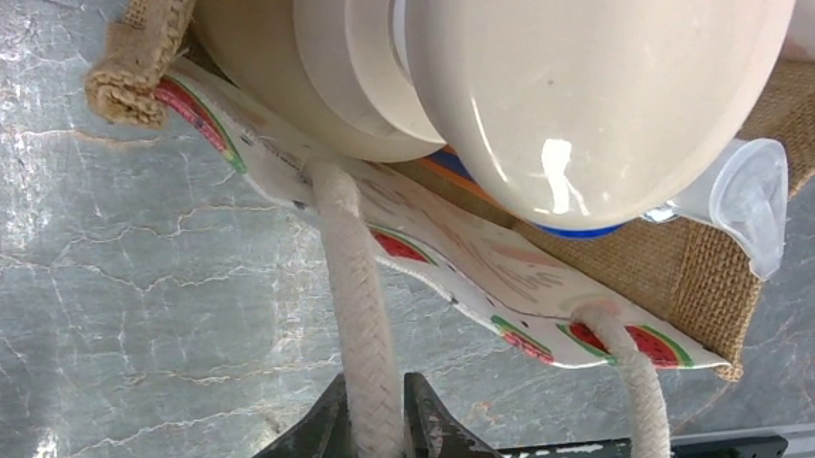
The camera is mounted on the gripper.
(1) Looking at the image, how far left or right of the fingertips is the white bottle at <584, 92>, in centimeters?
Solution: 2.4 cm right
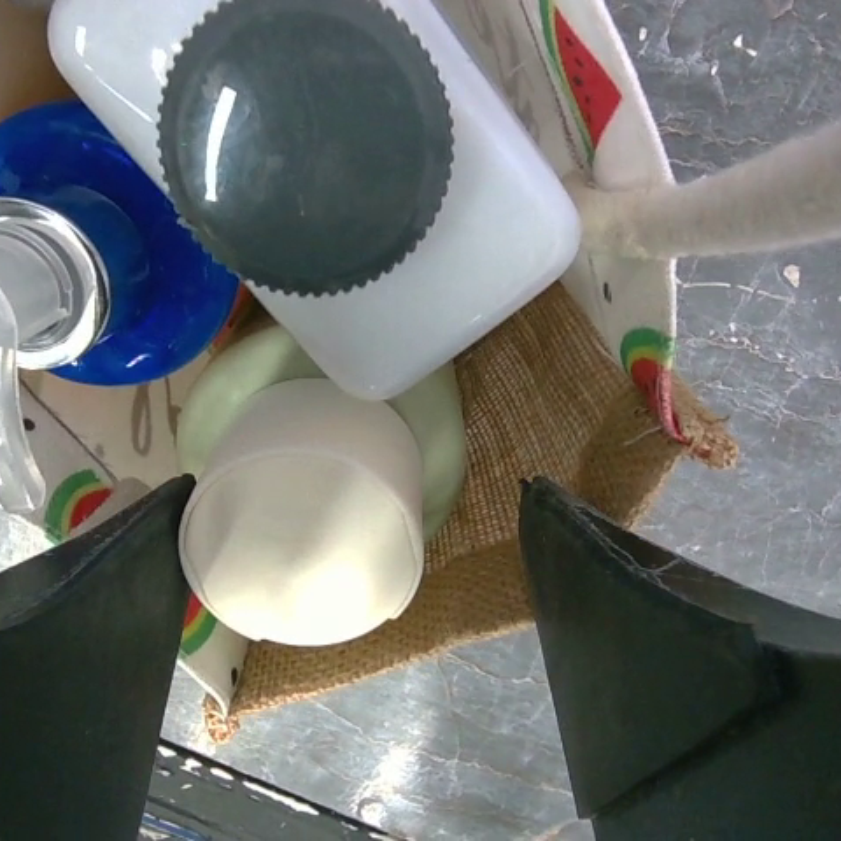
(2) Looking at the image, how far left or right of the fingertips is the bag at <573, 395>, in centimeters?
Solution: 5.0 cm right
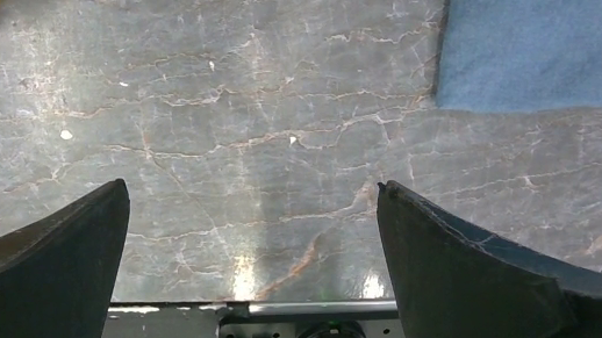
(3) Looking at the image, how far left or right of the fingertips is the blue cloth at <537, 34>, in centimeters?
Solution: 18.2 cm right
